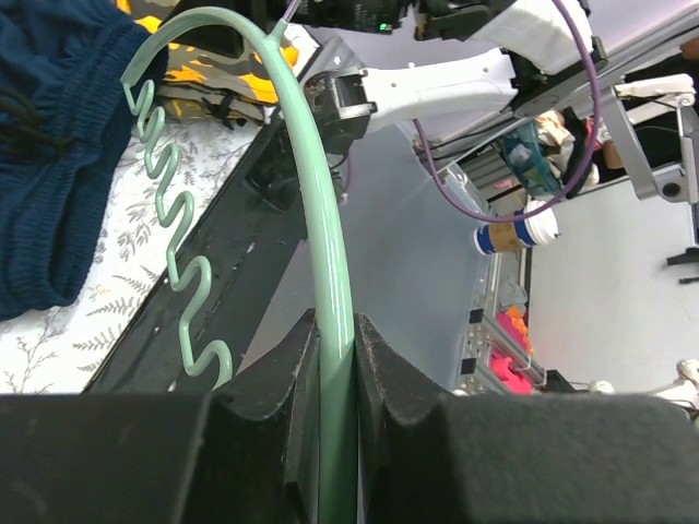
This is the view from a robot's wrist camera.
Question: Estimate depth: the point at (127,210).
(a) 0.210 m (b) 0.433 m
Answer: b

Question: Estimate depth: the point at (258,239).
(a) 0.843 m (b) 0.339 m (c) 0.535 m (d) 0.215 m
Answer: c

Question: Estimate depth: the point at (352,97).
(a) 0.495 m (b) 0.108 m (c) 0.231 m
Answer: a

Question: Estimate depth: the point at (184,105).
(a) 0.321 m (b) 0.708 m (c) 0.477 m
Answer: c

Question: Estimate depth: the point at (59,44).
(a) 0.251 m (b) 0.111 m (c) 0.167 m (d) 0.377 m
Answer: d

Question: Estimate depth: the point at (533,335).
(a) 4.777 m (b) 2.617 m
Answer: b

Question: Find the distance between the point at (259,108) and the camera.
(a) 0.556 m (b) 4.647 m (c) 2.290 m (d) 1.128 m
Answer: a

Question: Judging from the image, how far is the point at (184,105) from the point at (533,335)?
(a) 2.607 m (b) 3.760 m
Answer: a

